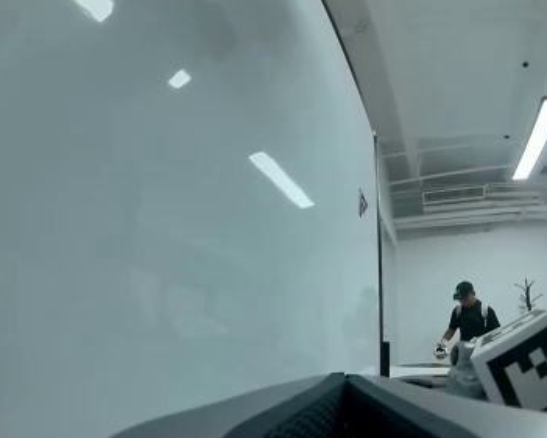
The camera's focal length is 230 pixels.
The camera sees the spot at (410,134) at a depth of 2.57 m.
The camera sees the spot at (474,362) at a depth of 0.08 m.
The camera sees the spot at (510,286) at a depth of 2.20 m.
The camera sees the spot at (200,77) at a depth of 0.14 m.
